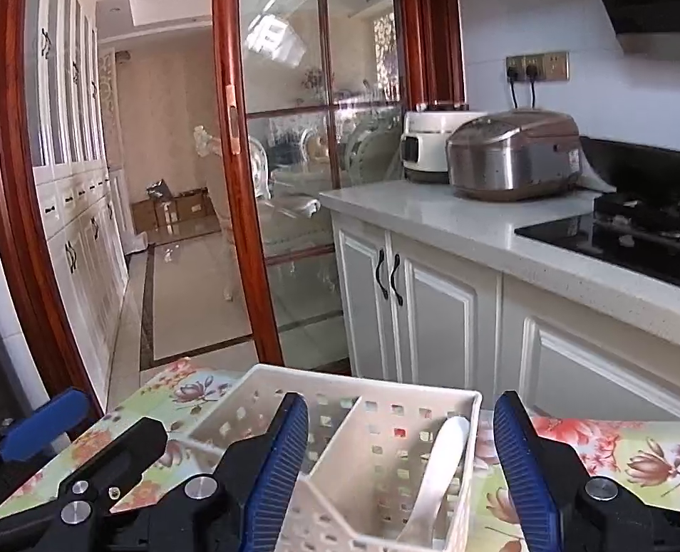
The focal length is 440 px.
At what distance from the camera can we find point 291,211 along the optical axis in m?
1.510

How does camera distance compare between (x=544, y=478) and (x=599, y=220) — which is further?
(x=599, y=220)

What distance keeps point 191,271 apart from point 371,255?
110.03 inches

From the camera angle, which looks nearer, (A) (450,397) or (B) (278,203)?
(A) (450,397)

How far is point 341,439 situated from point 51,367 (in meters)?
1.379

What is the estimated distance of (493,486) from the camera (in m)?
0.328

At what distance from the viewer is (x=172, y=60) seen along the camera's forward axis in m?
4.959

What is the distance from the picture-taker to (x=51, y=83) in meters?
1.593

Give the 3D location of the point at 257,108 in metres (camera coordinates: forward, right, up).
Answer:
(1.365, -0.282, 0.549)

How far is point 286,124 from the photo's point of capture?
1421 millimetres

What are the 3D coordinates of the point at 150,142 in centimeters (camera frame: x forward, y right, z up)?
(519.9, -250.2, 173.1)

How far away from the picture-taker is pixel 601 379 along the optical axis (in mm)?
529

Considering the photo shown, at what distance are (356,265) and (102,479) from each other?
3.749 ft

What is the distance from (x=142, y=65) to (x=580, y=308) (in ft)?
19.165

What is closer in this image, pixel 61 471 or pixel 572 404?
pixel 61 471

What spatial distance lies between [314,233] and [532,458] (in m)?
1.502

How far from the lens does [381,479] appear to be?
27.4 cm

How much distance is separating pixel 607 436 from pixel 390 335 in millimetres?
823

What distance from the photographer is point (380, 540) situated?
0.617 ft

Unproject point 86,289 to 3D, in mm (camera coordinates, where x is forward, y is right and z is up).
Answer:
(1914, -1256, -51)

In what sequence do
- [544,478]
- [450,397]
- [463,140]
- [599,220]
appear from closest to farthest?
[544,478]
[450,397]
[599,220]
[463,140]

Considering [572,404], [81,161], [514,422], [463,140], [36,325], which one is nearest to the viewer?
[514,422]

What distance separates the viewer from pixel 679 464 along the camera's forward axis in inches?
11.26
